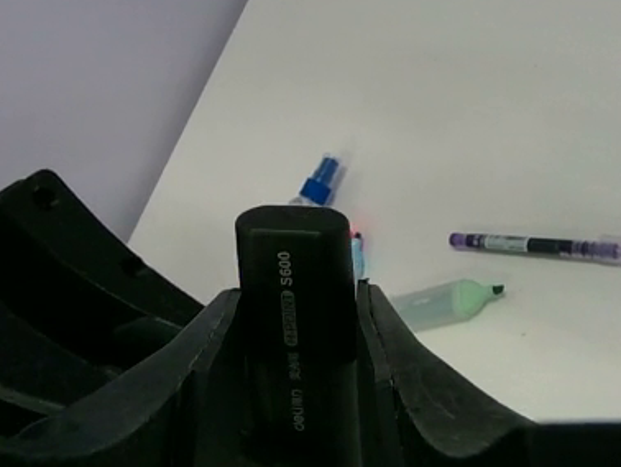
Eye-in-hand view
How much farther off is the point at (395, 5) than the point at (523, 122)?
5.6 in.
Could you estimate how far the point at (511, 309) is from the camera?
14.7 in.
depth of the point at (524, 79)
16.7 in.
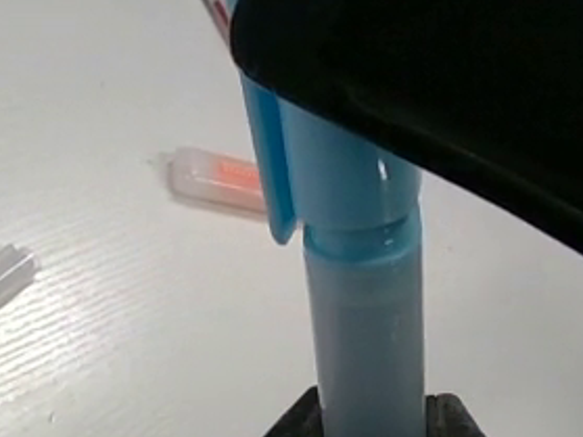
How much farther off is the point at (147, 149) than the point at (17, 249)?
2.6 in.
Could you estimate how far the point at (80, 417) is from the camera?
12.2 in.
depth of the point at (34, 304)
12.9 in.
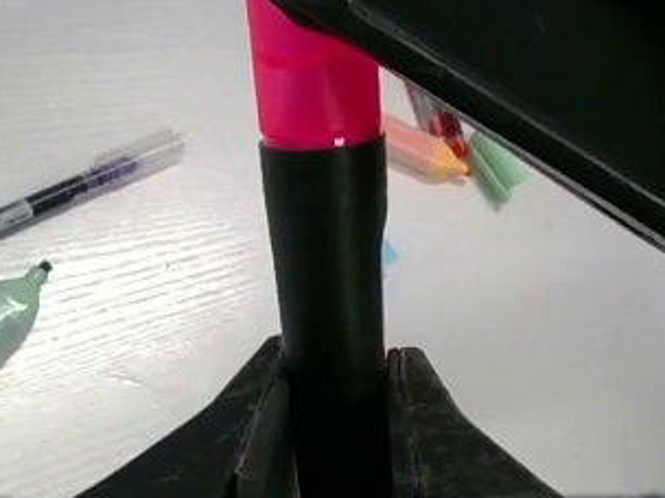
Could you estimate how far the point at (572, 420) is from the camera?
18.3 in.
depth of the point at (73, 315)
14.0 in.
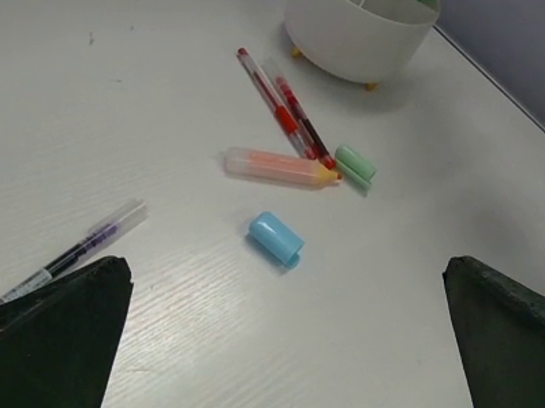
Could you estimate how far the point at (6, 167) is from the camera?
14.9 in.
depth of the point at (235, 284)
15.0 in.
